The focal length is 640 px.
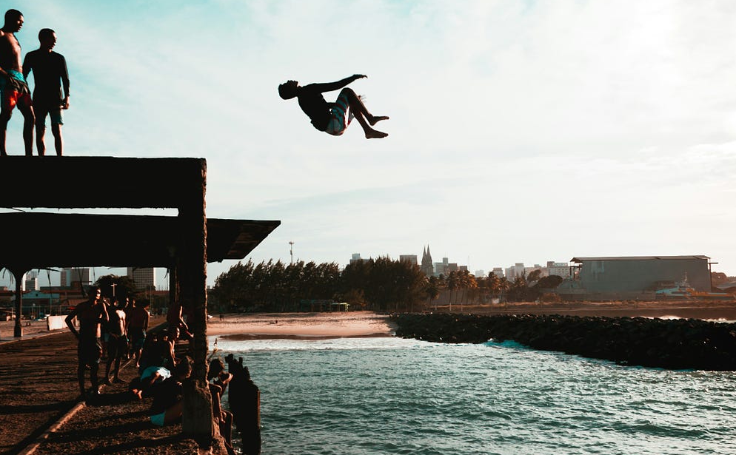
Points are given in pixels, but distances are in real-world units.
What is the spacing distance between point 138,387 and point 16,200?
414 centimetres

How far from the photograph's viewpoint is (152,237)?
1526 centimetres

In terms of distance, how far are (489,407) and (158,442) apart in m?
12.4

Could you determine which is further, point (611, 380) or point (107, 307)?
point (611, 380)

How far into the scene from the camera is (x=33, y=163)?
24.8ft

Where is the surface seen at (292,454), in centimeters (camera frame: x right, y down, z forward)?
(-151, 461, 1291)

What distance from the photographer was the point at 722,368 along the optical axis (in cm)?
2734

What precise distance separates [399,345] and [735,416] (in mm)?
28251

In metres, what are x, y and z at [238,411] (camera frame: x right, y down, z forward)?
(-2.55, 3.66, 12.71)

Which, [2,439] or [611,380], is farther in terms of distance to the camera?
[611,380]

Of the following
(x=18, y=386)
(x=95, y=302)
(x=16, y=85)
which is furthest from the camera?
(x=18, y=386)

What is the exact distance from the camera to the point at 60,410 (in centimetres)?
1041

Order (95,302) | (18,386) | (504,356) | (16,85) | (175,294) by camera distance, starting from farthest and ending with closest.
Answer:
1. (504,356)
2. (175,294)
3. (18,386)
4. (95,302)
5. (16,85)

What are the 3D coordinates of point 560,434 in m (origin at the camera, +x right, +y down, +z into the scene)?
(4.49, 4.83, 14.62)

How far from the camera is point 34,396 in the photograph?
40.3 ft

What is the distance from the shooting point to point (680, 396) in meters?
20.2

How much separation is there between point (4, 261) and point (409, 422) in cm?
1735

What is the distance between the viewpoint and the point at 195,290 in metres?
8.23

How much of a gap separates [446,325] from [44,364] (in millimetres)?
41552

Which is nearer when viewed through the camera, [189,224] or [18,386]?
[189,224]

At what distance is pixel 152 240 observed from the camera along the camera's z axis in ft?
52.2

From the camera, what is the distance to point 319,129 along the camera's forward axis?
24.0 ft

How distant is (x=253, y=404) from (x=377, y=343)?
3264 centimetres
